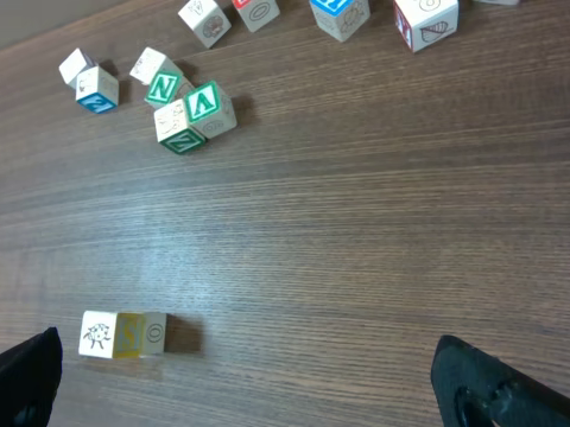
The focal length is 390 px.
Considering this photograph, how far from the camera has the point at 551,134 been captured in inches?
9.72

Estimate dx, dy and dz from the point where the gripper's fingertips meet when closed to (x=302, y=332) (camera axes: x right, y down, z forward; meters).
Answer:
(0.021, 0.046, 0.170)

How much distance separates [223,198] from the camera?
31.0 centimetres

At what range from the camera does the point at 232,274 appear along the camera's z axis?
291 millimetres

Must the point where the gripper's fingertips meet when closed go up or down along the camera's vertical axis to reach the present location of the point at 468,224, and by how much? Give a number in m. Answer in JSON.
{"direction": "up", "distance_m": 0.028}

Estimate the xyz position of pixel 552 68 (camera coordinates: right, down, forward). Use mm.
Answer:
(166, -91, 256)

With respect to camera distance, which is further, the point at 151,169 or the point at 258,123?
the point at 151,169

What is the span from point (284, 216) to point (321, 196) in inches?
1.22

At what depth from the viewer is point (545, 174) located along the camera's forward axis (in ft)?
0.80

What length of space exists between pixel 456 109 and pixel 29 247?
1.332 feet

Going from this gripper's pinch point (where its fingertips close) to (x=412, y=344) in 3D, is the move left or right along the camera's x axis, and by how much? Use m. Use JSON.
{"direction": "right", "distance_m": 0.086}

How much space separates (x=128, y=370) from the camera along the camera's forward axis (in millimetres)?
299

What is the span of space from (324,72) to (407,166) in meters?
0.10

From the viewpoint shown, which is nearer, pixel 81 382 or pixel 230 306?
pixel 230 306

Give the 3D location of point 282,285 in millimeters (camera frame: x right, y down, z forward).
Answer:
(-3, 51, 277)

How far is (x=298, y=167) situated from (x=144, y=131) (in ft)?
0.54

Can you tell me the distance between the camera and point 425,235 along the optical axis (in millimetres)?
255

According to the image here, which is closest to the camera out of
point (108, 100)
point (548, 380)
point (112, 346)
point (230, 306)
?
point (548, 380)

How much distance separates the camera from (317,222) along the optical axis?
280mm

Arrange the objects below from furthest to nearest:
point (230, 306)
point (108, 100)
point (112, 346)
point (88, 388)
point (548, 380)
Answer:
1. point (108, 100)
2. point (88, 388)
3. point (230, 306)
4. point (112, 346)
5. point (548, 380)

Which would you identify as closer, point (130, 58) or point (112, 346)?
point (112, 346)

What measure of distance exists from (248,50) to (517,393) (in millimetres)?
329

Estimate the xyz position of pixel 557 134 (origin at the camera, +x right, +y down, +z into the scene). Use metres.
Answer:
(0.162, -0.047, 0.246)

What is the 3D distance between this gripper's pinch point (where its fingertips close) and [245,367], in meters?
0.19

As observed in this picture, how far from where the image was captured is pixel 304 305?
0.27m

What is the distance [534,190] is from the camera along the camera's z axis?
242 mm

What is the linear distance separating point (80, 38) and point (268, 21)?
0.25m
